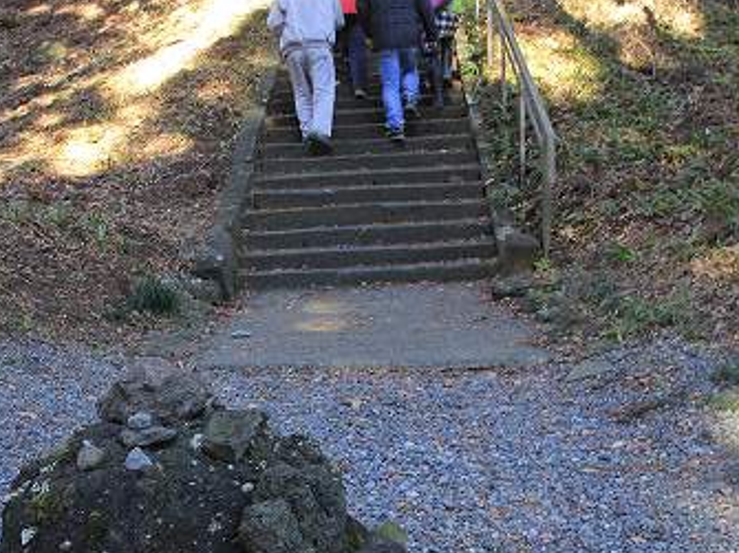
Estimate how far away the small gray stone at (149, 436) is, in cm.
312.9
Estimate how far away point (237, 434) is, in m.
3.134
